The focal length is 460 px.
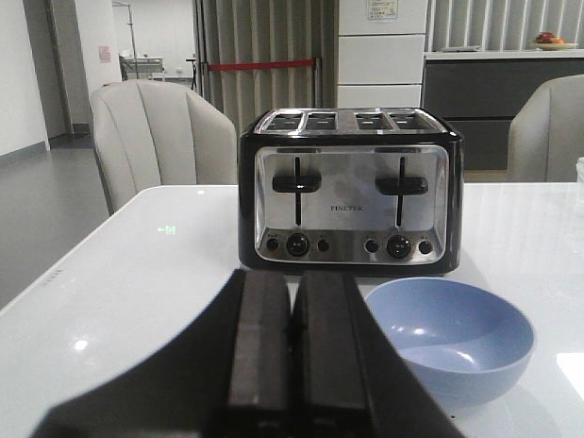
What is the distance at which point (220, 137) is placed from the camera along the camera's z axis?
65.56 inches

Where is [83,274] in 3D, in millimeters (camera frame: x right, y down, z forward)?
(-264, 70, 596)

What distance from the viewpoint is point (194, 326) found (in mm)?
90

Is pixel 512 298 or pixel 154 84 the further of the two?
pixel 154 84

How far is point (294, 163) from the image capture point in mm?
516

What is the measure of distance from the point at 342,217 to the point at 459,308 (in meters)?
0.164

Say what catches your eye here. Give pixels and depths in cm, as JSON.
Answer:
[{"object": "blue bowl", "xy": [451, 334], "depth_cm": 43.0}]

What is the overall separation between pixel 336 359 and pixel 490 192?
0.871m

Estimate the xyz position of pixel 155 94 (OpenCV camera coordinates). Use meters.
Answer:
(-0.473, -0.429, 1.593)

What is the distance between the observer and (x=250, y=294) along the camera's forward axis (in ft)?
0.336

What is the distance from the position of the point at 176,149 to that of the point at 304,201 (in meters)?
1.193

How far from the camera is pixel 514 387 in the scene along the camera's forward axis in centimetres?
38.9

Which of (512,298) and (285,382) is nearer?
(285,382)

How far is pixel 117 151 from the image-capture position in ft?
4.859

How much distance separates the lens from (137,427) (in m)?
0.061

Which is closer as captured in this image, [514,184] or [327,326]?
[327,326]

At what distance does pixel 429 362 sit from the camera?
1.352ft

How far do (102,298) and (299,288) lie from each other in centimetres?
48.5
